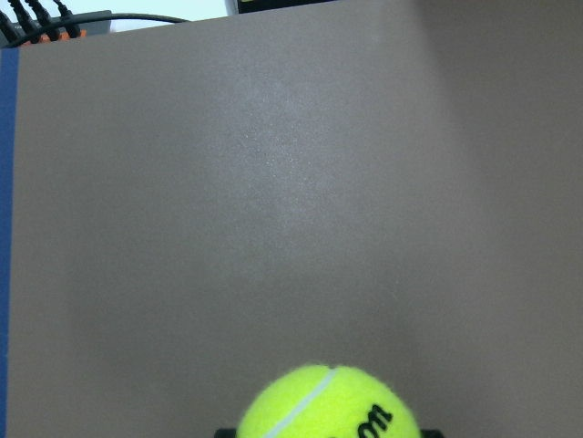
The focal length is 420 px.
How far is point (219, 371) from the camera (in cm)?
18.4
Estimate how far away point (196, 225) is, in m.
0.206
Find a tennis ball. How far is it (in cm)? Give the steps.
Pixel: (319, 401)
Opposite edges: (253, 401), (402, 401)
Apparent size = 402 - 253 = 149 px
Real size ≈ 5.0 cm
Distance from the camera = focal length * real size / apparent size = 420 * 5.0 / 149 = 14.1 cm
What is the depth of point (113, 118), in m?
0.225
